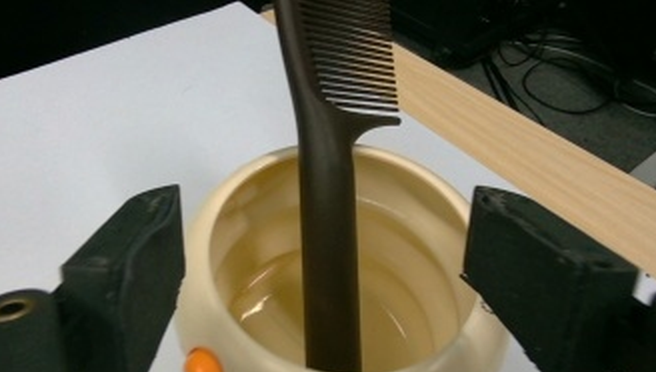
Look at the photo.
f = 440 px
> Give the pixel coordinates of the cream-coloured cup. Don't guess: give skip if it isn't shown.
[397, 279]
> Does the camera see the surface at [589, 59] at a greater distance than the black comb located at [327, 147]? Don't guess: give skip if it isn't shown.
Yes.
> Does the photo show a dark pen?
No.
